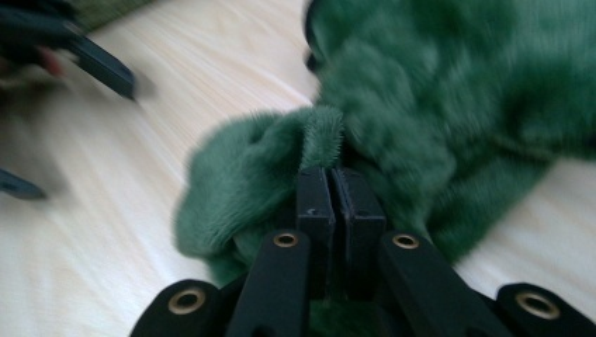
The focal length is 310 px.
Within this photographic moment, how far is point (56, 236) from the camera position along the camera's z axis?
159 mm

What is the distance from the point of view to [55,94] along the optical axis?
0.745 feet

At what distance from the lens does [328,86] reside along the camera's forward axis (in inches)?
4.71

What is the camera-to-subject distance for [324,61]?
0.162 metres

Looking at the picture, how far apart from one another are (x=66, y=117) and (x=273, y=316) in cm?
23.3

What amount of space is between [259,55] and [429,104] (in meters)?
0.140

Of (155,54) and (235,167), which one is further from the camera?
(155,54)

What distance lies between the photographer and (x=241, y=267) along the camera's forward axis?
0.103 meters

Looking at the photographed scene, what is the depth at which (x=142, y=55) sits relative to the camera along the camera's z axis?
0.239 metres

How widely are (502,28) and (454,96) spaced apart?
28mm

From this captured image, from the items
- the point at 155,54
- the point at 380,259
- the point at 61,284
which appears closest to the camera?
the point at 380,259

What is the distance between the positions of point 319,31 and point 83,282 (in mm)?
171

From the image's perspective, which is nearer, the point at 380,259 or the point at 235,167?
the point at 380,259

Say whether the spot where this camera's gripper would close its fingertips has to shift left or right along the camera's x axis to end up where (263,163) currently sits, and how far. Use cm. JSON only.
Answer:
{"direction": "left", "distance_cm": 2.0}

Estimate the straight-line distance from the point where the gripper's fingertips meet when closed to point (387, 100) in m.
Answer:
0.045

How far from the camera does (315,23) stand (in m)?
0.161

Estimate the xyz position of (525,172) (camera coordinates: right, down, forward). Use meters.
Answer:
(0.093, 0.001, 0.123)

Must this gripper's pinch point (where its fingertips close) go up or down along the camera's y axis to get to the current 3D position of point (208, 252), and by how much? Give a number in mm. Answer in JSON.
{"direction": "down", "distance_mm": 18}

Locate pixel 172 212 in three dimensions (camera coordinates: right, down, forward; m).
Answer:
(-0.065, 0.022, 0.158)

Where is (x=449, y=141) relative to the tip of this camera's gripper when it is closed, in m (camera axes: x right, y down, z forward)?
(0.048, -0.019, 0.002)

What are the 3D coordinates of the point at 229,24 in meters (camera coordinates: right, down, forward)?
(-0.054, -0.117, 0.245)

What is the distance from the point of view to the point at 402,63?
0.411ft

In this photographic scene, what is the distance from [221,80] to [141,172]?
0.265 feet

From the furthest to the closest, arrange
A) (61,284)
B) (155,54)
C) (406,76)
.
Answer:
(155,54) → (61,284) → (406,76)

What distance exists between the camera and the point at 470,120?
0.110m

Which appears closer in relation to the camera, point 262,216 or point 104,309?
point 262,216

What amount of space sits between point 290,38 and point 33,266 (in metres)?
0.206
